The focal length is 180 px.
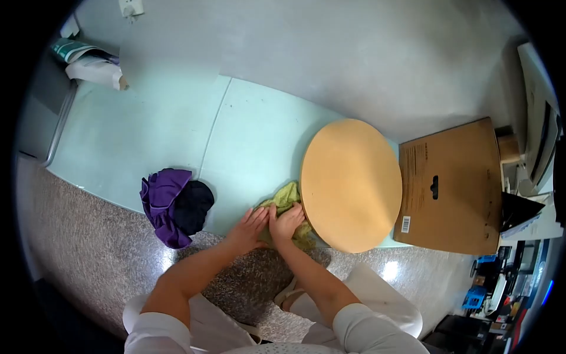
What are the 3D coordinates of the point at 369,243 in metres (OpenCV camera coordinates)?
(0.289, 0.229, 0.608)

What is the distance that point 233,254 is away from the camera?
39.2cm

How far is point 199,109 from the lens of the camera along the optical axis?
0.469 m

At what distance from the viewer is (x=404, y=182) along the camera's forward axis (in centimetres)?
69.0

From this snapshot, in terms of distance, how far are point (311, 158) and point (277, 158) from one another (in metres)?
0.101

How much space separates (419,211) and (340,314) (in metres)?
0.568

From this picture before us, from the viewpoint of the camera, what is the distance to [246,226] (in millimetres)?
465

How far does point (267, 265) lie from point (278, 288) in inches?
4.28

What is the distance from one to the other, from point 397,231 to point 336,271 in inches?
12.34

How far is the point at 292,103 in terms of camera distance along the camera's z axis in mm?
581

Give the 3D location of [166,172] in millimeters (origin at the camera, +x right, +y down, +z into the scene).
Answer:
(-343, -26, 408)

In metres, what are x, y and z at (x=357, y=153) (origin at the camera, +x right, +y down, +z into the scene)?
(0.225, -0.098, 0.590)

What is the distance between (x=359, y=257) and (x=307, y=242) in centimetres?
35.3

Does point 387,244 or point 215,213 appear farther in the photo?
point 387,244

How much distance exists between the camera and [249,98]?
531 mm

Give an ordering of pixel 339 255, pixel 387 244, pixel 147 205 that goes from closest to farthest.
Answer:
pixel 147 205, pixel 387 244, pixel 339 255

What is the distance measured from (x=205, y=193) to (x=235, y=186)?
0.089 metres

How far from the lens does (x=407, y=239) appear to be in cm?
62.1

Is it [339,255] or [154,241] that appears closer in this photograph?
[154,241]

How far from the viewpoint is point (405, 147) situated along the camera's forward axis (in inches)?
28.15

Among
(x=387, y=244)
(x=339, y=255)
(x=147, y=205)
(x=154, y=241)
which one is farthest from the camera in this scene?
(x=339, y=255)

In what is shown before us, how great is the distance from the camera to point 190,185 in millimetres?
437
